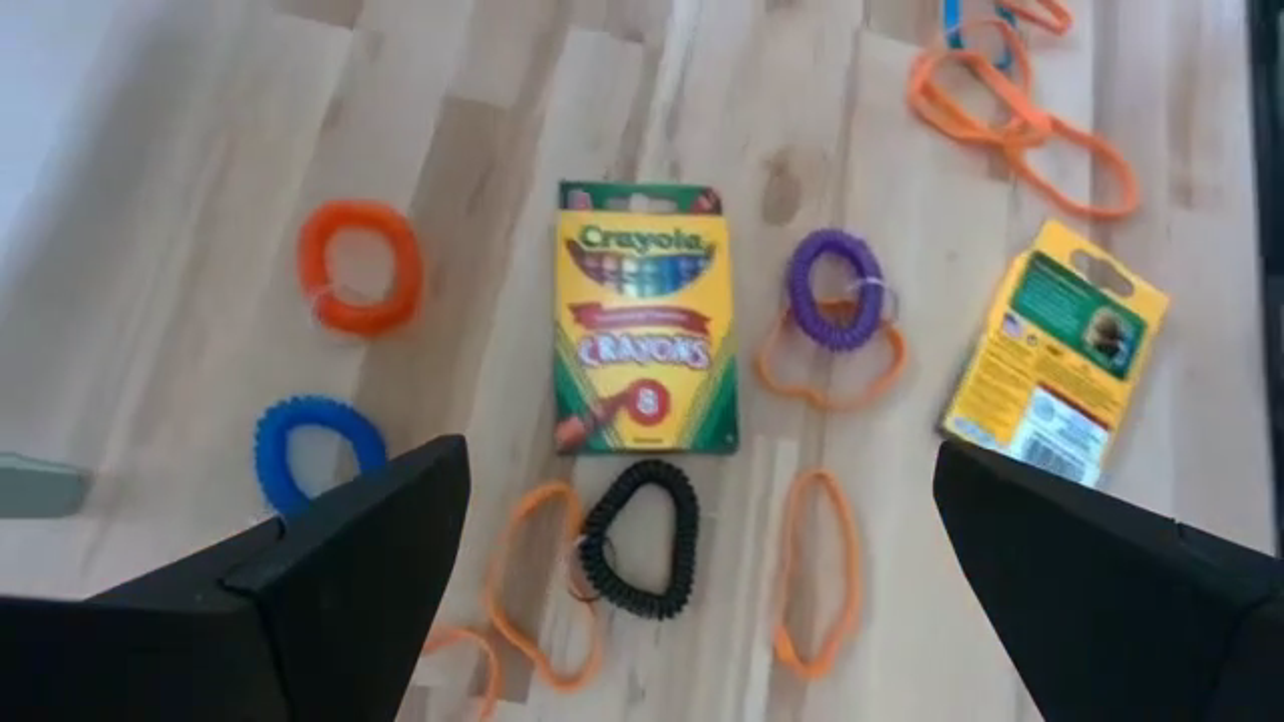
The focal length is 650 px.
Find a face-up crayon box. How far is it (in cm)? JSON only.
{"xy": [645, 329], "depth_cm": 26.3}
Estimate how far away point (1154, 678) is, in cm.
6.7
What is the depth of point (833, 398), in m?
0.279
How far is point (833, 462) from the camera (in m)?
0.273
